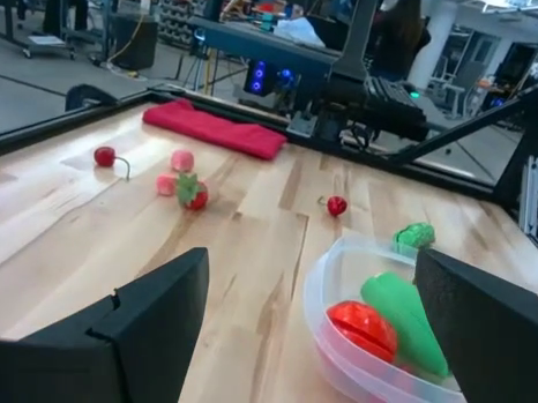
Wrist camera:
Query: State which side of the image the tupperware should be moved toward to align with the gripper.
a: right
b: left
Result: b
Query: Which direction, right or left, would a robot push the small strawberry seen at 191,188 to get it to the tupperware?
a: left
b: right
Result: b
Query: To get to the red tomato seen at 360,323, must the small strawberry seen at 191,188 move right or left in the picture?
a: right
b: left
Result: a
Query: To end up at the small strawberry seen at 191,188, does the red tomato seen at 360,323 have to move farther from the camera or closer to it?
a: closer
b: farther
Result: b
